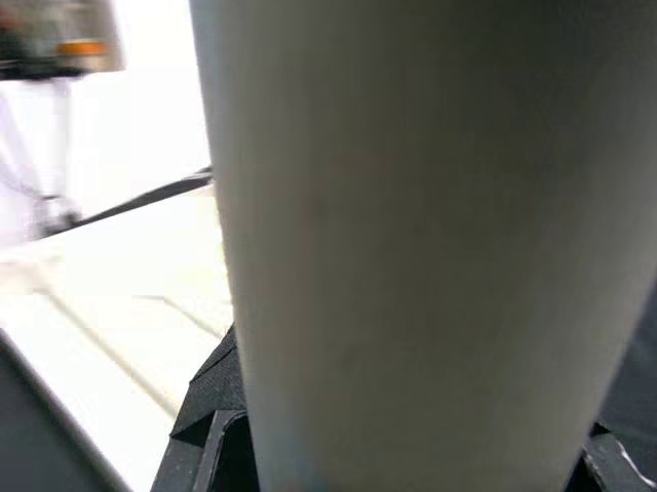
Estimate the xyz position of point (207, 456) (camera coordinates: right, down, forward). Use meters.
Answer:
(-0.018, 0.032, 0.061)

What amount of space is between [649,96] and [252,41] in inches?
1.59

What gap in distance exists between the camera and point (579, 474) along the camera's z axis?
0.06m

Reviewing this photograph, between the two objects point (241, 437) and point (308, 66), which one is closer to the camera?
point (308, 66)

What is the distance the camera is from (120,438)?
18.1cm

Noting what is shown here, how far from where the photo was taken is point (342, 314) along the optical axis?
0.162 feet

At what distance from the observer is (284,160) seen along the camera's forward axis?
45mm

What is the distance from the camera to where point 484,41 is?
3.8 cm

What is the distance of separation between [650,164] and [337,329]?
0.126 feet

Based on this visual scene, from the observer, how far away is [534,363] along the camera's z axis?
0.05 metres

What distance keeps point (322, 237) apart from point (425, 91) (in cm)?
1.9

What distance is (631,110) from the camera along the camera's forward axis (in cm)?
4.1

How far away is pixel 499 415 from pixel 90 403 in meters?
0.20

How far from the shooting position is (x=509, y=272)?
45 millimetres

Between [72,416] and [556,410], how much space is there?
0.695 ft

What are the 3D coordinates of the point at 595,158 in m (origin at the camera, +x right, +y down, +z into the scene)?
(0.027, -0.009, 0.042)

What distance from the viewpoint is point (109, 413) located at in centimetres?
19.1

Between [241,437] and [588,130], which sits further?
[241,437]

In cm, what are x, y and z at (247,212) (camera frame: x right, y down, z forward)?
(-1.0, -0.4, 5.1)

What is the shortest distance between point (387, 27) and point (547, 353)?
0.136 ft
